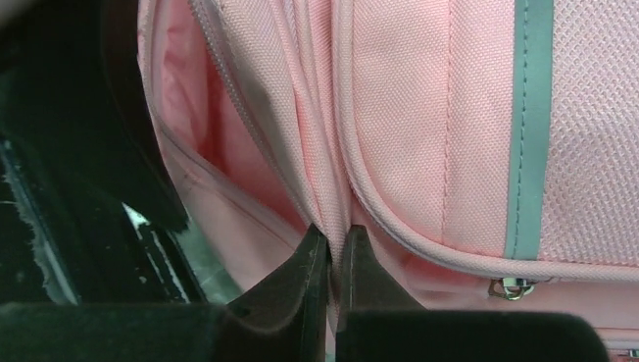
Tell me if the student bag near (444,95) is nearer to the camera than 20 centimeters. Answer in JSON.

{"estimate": true}

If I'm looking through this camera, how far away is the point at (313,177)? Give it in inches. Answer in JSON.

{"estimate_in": 5.1}

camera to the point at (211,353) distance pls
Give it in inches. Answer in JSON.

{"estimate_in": 1.3}

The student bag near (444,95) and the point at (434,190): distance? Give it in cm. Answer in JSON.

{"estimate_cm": 2.9}

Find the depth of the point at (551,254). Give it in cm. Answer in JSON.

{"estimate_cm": 11.8}

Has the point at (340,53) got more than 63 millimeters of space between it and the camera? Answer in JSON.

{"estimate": true}

